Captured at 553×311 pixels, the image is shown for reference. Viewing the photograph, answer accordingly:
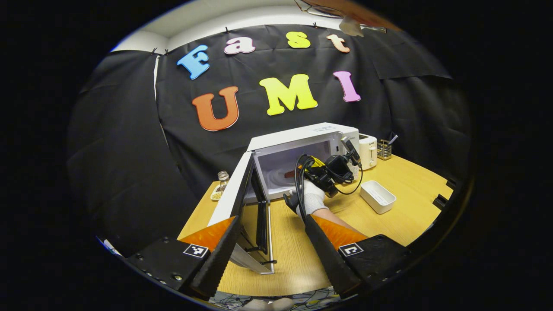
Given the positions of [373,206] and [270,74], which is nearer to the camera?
[373,206]

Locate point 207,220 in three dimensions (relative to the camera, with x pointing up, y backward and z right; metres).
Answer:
(-0.274, -0.437, -0.265)

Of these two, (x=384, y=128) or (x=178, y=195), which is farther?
(x=384, y=128)

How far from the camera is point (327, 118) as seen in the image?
86.3cm

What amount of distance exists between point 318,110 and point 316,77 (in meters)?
0.291

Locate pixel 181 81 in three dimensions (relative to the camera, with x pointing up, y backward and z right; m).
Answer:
(0.586, -0.634, -0.640)

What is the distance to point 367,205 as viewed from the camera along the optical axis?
1.175 ft

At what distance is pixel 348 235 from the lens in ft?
0.286

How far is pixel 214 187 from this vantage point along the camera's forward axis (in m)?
0.711

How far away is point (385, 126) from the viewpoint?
83.7cm

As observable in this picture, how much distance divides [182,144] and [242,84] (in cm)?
58.8

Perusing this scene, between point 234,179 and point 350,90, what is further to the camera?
point 350,90

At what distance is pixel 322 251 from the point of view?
84 mm

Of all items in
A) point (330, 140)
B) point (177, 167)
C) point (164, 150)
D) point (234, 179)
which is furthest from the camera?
point (177, 167)

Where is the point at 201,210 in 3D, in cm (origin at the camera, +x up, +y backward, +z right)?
(-26.4, -50.3, -32.7)

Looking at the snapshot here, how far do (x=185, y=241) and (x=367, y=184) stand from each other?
0.538 metres

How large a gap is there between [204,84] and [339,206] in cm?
103.2

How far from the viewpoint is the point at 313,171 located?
31.8 cm

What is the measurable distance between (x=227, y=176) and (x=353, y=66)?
1168 millimetres

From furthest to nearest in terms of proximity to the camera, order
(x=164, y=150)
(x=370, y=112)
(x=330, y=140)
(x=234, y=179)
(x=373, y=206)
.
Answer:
(x=370, y=112)
(x=164, y=150)
(x=330, y=140)
(x=373, y=206)
(x=234, y=179)

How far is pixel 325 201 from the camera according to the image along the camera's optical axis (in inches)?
17.56

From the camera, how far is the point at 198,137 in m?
0.765

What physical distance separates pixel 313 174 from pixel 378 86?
1126 mm
